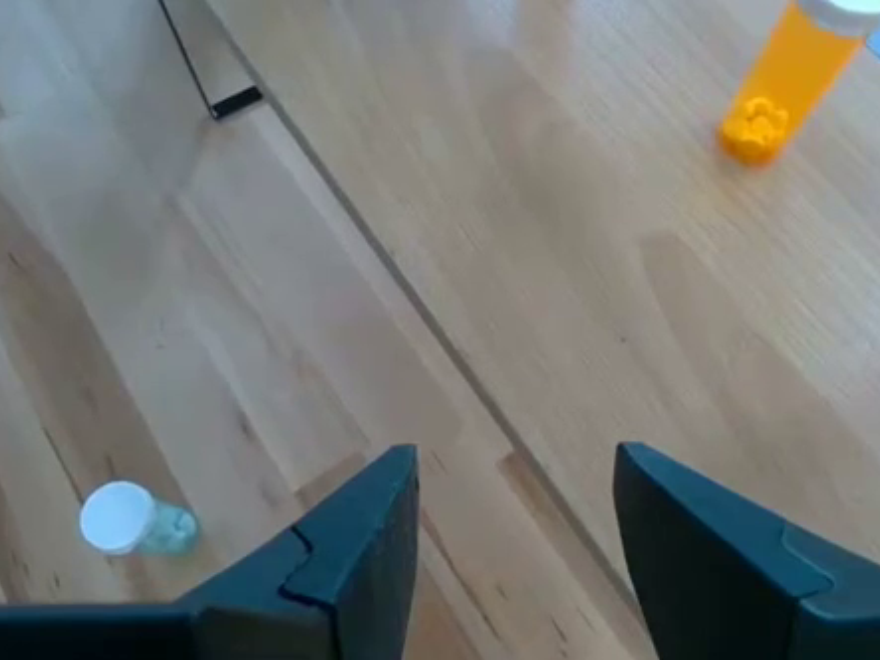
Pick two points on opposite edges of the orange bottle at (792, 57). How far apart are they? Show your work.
Real size ~ 2.1 cm
Edge pixels: (770, 39), (827, 86)
Apparent size = sqrt((827 - 770)**2 + (86 - 39)**2) = 74 px
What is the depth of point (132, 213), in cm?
37.1
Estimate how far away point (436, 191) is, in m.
0.209
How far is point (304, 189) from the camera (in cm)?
38.2
